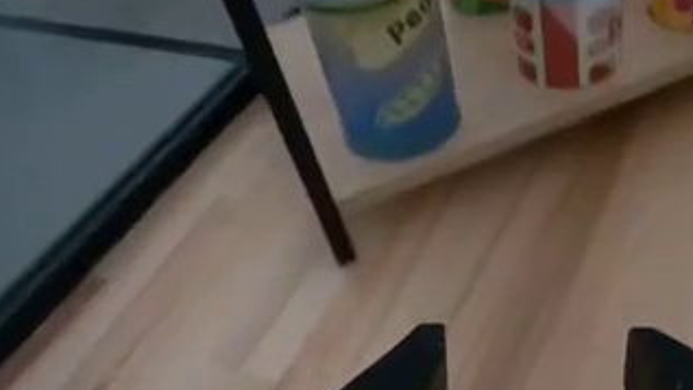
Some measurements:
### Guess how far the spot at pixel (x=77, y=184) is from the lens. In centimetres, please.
203.6 centimetres

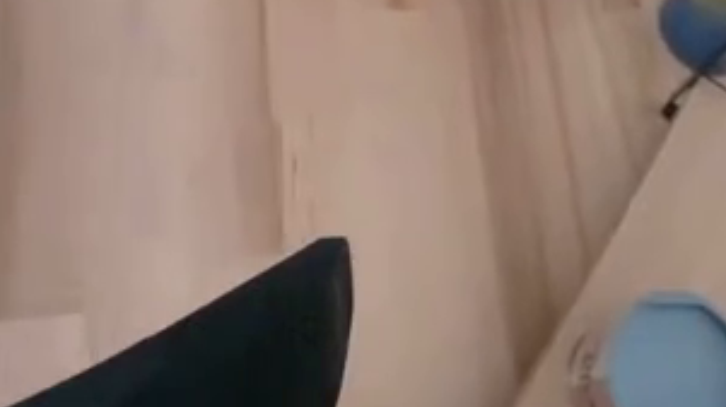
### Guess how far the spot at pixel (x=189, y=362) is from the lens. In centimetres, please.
7.4 centimetres

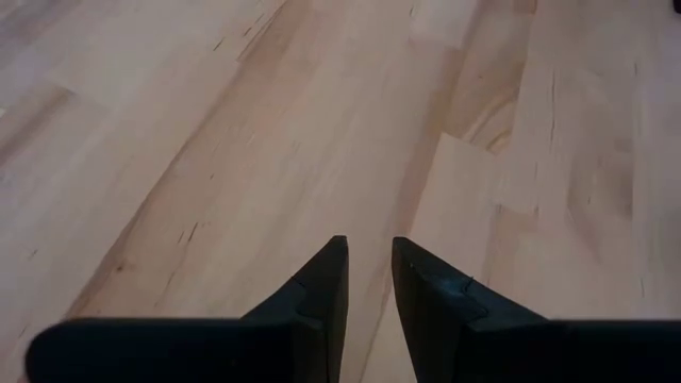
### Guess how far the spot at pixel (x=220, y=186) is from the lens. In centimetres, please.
18.7 centimetres

